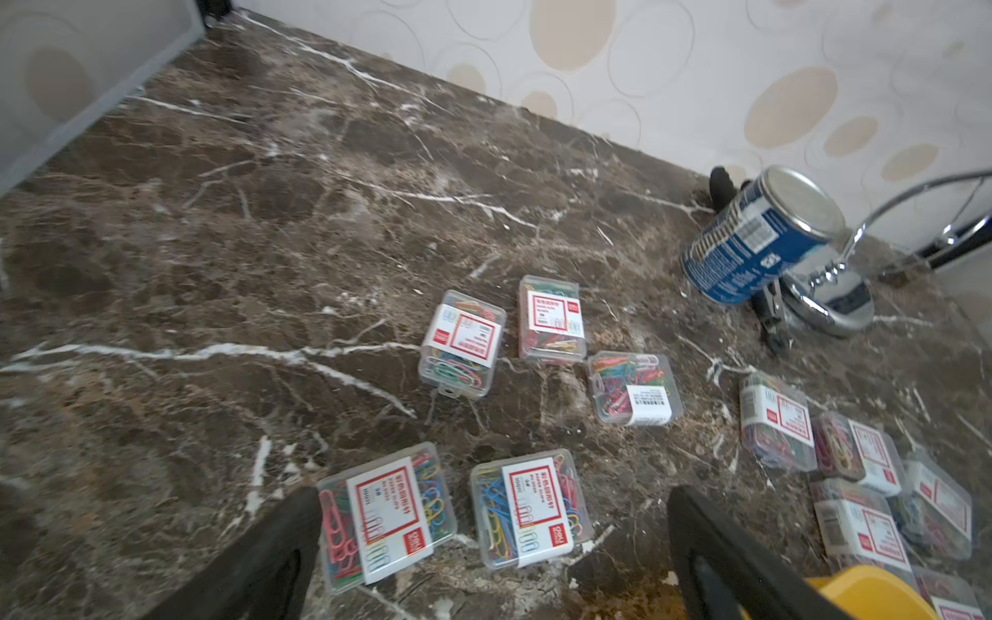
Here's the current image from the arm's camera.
Report the horizontal and vertical correction that brings the gripper in line with the can located at (783, 216). Answer in cm. Number only. Count right and up as positive. [25.9, 1.8]
How far does the arm still need to advance before the fingertips are even with the can located at (783, 216)? Answer in cm. Number only. 24.7
